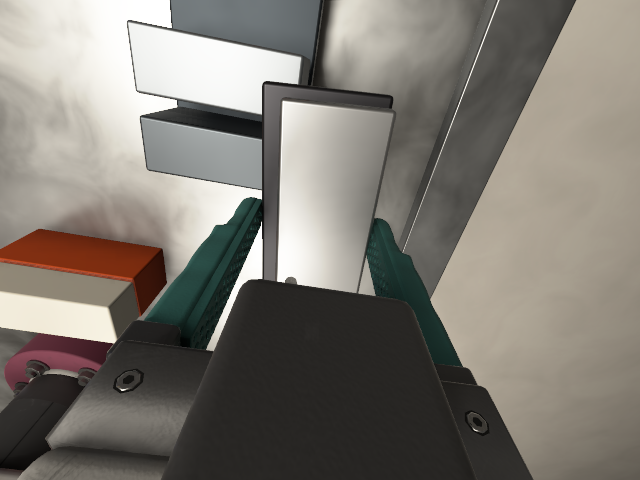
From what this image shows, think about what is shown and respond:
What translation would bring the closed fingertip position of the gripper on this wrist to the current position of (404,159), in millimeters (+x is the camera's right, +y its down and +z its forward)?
(78, -60, 86)

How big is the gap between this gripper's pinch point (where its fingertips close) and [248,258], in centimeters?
16.7

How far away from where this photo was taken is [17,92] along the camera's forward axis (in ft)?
0.780

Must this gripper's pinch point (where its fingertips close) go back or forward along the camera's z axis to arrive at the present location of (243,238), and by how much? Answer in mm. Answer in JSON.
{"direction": "back", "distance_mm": 45}

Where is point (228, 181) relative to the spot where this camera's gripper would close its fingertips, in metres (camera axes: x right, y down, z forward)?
(-0.058, -0.028, 0.023)

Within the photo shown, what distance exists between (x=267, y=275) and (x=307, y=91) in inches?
4.17

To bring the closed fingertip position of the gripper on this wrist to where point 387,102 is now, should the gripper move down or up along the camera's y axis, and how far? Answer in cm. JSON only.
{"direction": "up", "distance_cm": 5.1}

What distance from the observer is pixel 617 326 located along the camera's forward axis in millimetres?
1481

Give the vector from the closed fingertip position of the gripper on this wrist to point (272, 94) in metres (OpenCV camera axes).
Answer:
(-0.019, -0.054, -0.039)

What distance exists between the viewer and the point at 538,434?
202.0cm

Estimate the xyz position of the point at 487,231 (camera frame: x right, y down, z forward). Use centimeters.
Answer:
(72.0, -3.7, 123.3)

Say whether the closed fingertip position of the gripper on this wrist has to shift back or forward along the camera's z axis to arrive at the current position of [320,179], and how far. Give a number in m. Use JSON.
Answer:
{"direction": "back", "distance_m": 0.033}

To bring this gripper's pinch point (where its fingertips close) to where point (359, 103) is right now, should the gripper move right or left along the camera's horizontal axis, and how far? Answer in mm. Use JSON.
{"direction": "right", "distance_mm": 21}

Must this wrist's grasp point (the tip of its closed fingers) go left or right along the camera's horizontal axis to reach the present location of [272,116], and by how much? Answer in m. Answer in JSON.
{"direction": "left", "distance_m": 0.019}

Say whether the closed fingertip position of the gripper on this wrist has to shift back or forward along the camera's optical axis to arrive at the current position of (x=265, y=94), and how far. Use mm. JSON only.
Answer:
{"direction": "back", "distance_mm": 39}

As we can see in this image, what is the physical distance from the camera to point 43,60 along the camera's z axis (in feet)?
0.740

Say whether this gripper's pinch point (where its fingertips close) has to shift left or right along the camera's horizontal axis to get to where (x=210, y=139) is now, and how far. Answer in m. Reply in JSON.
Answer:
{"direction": "left", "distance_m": 0.065}

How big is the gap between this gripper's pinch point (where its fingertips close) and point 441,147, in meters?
0.135
